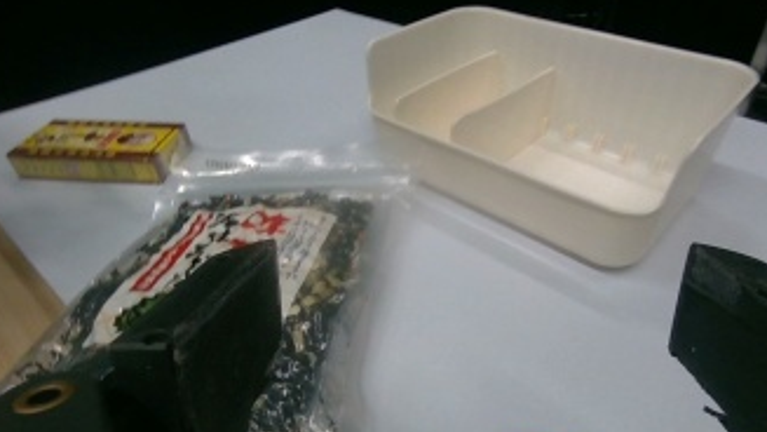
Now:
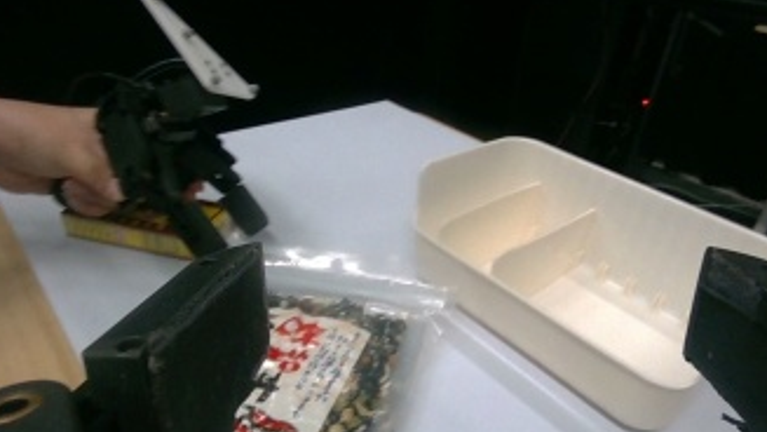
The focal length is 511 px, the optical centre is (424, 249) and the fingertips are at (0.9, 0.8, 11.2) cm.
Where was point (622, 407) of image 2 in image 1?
[598, 248]
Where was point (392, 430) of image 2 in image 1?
[367, 296]
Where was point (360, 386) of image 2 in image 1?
[330, 261]
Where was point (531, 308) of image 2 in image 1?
[496, 166]
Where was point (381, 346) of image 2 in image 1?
[348, 226]
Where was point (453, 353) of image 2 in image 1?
[423, 225]
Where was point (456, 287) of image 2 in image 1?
[418, 162]
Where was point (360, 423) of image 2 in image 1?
[333, 293]
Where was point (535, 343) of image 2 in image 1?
[504, 202]
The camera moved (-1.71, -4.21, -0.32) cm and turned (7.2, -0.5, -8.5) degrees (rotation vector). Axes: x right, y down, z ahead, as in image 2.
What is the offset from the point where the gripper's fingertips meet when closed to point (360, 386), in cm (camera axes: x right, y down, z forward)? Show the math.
Match in image 1: (330, 261)
Lens distortion: small
Corrected for the turn = (330, 261) rotated by (-7.2, 0.5, 8.5) degrees = (328, 312)
Shift in y = 312 - 386 = -74 px
Pixels from centre = 312 - 249 = 63 px
Depth = (focal length * move down - pixels from centre * move ahead) / shift = (511 * (-4.21) - 63 * (-0.32)) / (-74) = (-2151.31 - (-20.16)) / (-74) = -2131.15 / (-74) = 28.8 cm
Right of the camera = (x - centre x) * depth / focal length = (360 - 424) * 28.8 / 511 = -3.6 cm
Down from the camera = (y - centre y) * depth / focal length = (386 - 249) * 28.8 / 511 = 7.7 cm
From the fingertips = (right, down, depth) - fingertips = (-3.6, 7.7, 28.8) - (0.9, 0.8, 11.2) = (-4.5, 6.9, 17.6) cm
Between the fingers? no
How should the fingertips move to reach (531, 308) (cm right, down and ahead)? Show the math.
Match in image 1: (496, 166)
Lens distortion: small
Corrected for the turn = (496, 166) rotated by (-7.2, 0.5, 8.5) degrees = (506, 242)
Shift in y = 242 - 308 = -66 px
Pixels from centre = 242 - 249 = -7 px
Depth = (focal length * move down - pixels from centre * move ahead) / shift = (511 * (-4.21) - (-7) * (-0.32)) / (-66) = (-2151.31 - 2.24) / (-66) = -2153.55 / (-66) = 32.6 cm
Right of the camera = (x - centre x) * depth / focal length = (531 - 424) * 32.6 / 511 = 6.8 cm
Down from the camera = (y - centre y) * depth / focal length = (308 - 249) * 32.6 / 511 = 3.8 cm
From the fingertips = (right, down, depth) - fingertips = (6.8, 3.8, 32.6) - (0.9, 0.8, 11.2) = (5.9, 3.0, 21.4) cm
Between the fingers? no
